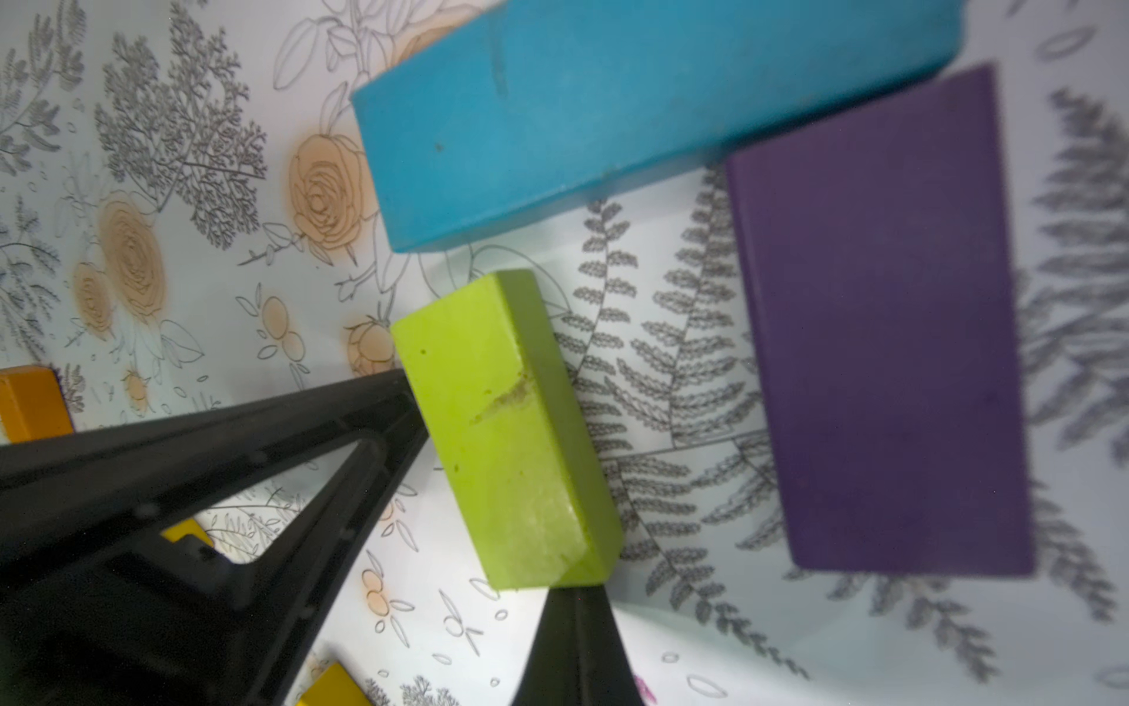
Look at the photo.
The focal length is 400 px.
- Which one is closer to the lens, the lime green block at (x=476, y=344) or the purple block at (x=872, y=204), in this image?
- The purple block
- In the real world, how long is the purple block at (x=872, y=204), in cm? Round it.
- 6 centimeters
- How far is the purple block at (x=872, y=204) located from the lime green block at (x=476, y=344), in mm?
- 63 millimeters
